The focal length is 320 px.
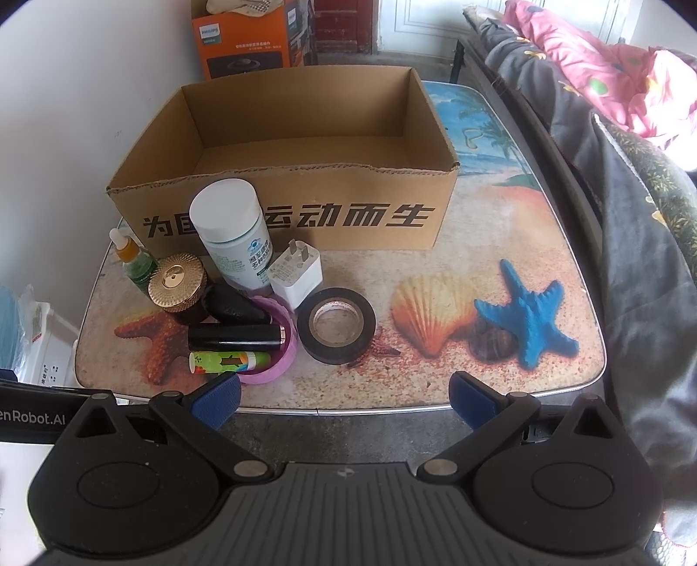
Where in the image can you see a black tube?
(235,338)

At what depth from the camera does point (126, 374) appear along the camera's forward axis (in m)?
0.255

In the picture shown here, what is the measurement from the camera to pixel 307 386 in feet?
0.835

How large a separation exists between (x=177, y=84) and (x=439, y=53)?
152.1cm

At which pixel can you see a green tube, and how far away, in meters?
(229,362), 0.226 meters

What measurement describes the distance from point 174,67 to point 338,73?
115.7 centimetres

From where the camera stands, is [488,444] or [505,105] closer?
[488,444]

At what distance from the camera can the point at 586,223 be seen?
1.244 ft

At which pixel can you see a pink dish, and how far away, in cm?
[279, 362], 24.1 cm

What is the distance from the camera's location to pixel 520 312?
0.934ft

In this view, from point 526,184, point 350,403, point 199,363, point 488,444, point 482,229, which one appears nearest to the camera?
point 488,444

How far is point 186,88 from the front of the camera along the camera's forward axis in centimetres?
32.4

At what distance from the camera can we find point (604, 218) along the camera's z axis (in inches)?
12.31

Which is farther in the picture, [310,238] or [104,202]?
[104,202]

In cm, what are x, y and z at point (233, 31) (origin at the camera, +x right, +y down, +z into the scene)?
(-44.8, -105.4, 90.9)

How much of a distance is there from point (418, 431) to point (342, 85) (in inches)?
26.22

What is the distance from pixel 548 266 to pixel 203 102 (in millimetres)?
473

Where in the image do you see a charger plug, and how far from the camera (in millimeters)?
(296, 274), 251 millimeters

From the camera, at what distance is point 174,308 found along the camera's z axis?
0.247 metres

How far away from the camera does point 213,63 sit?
105.0 cm

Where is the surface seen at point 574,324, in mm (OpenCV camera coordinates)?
(236, 28, 278)
